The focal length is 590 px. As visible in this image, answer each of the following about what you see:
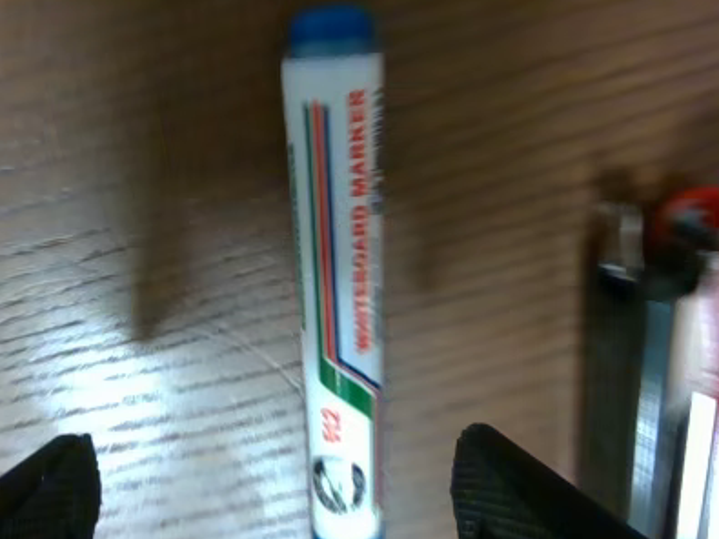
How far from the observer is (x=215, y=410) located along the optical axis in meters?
0.122

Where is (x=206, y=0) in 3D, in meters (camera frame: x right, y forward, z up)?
(-0.026, 0.096, 0.045)

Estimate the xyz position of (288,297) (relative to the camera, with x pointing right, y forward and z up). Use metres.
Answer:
(-0.014, 0.116, -0.006)

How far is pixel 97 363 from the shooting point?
0.372ft

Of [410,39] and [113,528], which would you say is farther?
[113,528]

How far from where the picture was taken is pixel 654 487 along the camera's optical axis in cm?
12.4

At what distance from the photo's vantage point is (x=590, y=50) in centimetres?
11.2

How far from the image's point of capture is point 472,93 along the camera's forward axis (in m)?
0.110

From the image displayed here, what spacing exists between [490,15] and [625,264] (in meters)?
0.051

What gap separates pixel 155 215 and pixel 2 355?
4.3 centimetres

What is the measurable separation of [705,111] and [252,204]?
3.39 inches

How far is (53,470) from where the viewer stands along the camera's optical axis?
73mm

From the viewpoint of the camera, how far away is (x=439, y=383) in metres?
0.129

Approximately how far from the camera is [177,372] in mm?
117

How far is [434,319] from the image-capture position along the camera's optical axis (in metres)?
0.124

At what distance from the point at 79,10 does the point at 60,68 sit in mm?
10

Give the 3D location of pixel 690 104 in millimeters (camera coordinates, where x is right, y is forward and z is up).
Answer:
(61, 118, 31)

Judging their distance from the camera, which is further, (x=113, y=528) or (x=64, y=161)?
(x=113, y=528)

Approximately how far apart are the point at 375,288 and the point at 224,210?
3.2 cm
